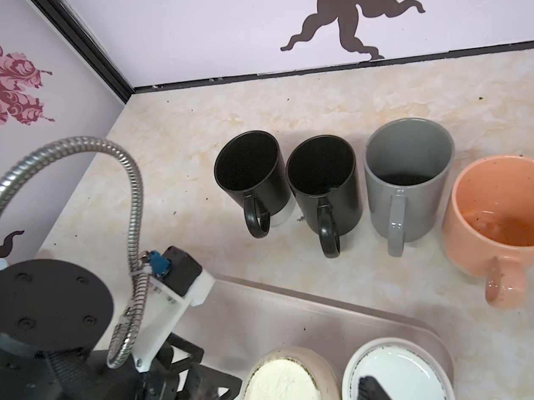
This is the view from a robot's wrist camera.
### Sweeping your eyes left to right across the picture, which one do you see second, the orange mug seen at (511, 213) or the black mug seen at (322, 177)?
The orange mug.

### Which horizontal direction in the image must a gripper holding the orange mug seen at (511, 213) go to deliver it to the black mug seen at (322, 177), right or left?
Left.

